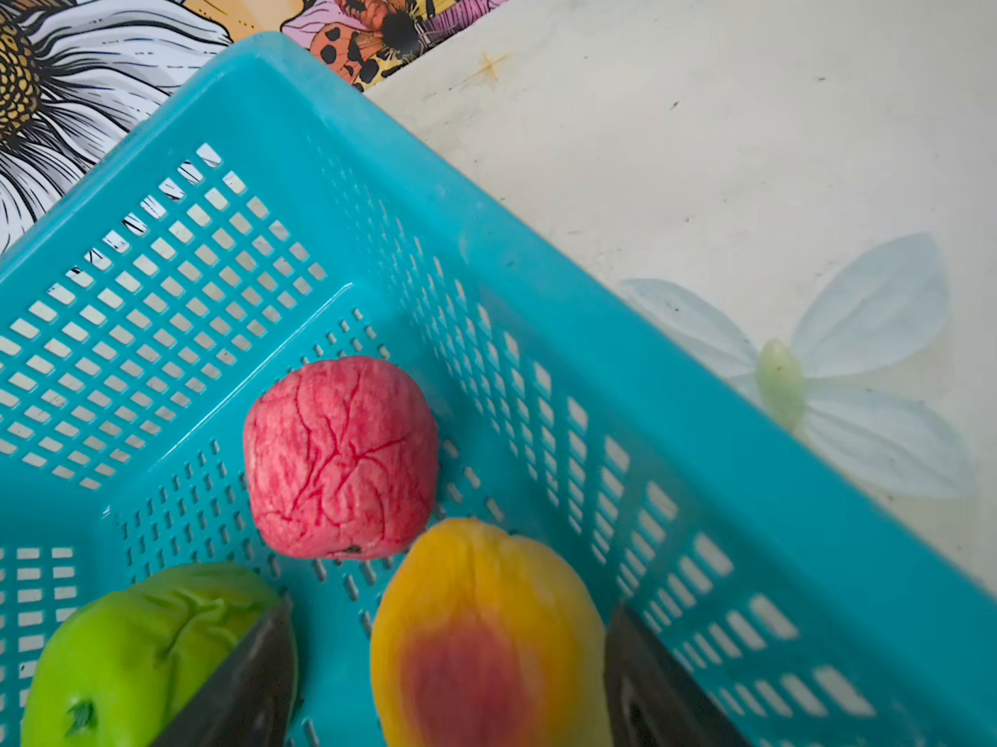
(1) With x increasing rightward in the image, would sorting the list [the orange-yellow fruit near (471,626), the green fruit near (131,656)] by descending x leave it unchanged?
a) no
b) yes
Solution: b
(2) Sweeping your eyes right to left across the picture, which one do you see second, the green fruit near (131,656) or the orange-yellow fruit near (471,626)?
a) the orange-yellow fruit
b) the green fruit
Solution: b
